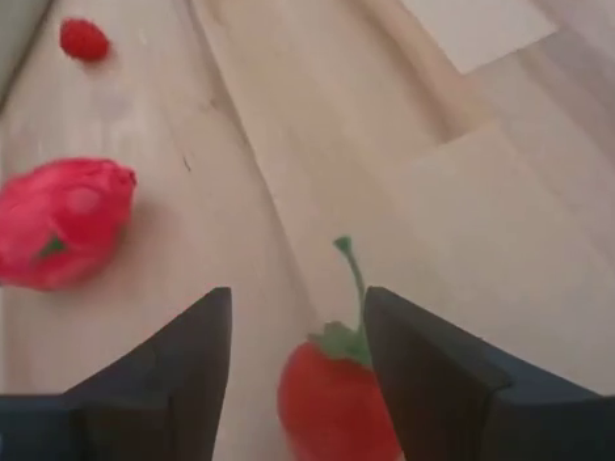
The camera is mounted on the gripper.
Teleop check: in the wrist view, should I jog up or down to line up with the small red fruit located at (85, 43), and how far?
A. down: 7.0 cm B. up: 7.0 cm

B. up: 7.0 cm

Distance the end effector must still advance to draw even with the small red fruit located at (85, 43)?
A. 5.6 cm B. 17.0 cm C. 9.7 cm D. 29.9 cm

B. 17.0 cm

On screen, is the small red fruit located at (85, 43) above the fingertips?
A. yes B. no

A. yes

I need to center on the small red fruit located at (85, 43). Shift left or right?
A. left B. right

A. left

